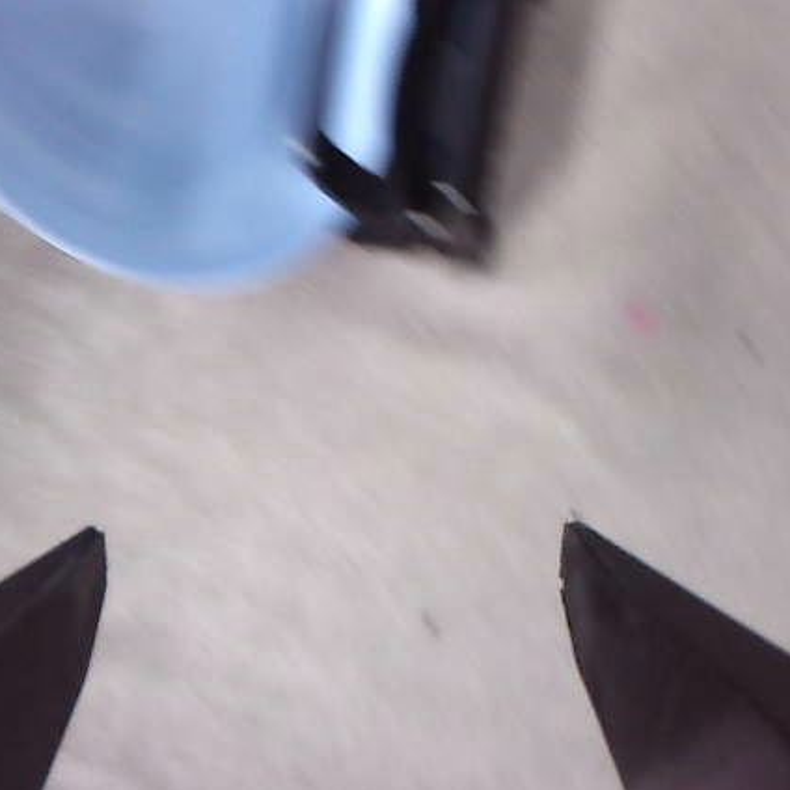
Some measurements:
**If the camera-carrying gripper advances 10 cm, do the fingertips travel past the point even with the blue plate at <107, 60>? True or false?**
False.

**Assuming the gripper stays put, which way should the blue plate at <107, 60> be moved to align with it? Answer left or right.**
right

